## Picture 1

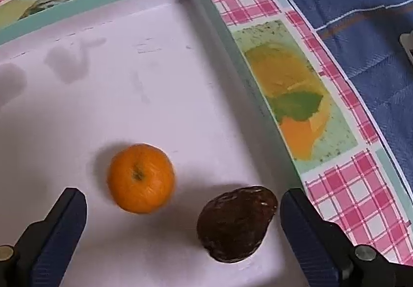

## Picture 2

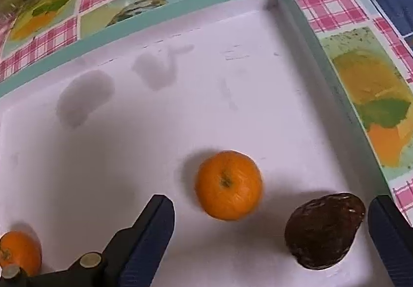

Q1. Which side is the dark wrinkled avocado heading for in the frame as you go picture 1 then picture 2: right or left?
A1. right

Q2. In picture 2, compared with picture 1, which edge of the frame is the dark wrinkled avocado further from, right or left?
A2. left

